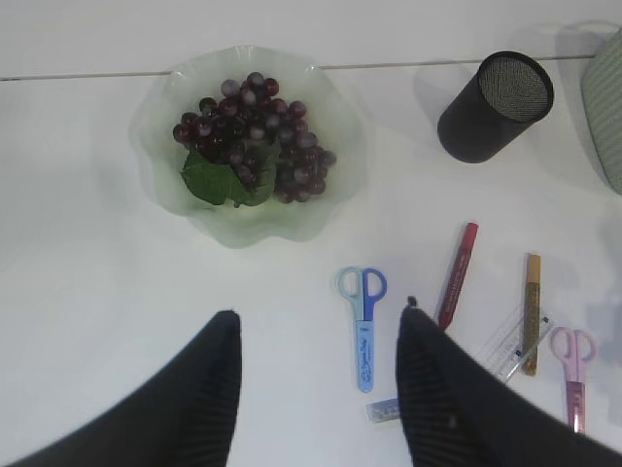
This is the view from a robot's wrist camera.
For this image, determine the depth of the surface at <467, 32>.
62.4cm
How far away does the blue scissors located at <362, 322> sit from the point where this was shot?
48.8cm
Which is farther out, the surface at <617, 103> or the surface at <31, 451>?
the surface at <617, 103>
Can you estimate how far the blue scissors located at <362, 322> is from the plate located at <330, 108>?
22.6cm
